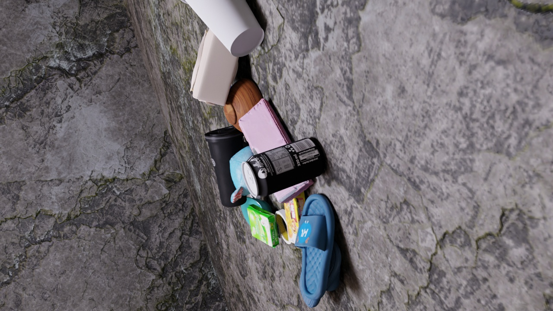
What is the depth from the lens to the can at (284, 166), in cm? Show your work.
Opposite edges: (244, 181), (324, 152)
Actual size parallel to the image plane ≈ 16.3 cm
Apparent size = sqrt((324 - 244)^2 + (181 - 152)^2) = 85 px
Focal length ≈ 400 px
Distance from the camera = focal length * actual size / apparent size = 400 * 16.3 / 85 = 76.7 cm
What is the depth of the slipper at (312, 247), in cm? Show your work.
Opposite edges: (314, 194), (314, 302)
Actual size parallel to the image plane ≈ 22.1 cm
Apparent size = 302 - 194 = 108 px
Distance from the camera = focal length * actual size / apparent size = 400 * 22.1 / 108 = 81.9 cm
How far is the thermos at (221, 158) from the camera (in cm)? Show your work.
Opposite edges: (222, 127), (242, 204)
Actual size parallel to the image plane ≈ 21.9 cm
Apparent size = sqrt((242 - 222)^2 + (204 - 127)^2) = 80 px
Distance from the camera = focal length * actual size / apparent size = 400 * 21.9 / 80 = 109.5 cm
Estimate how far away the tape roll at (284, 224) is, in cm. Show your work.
Opposite edges: (279, 209), (288, 244)
Actual size parallel to the image plane ≈ 9.6 cm
Apparent size = sqrt((288 - 279)^2 + (244 - 209)^2) = 36 px
Distance from the camera = focal length * actual size / apparent size = 400 * 9.6 / 36 = 106.7 cm
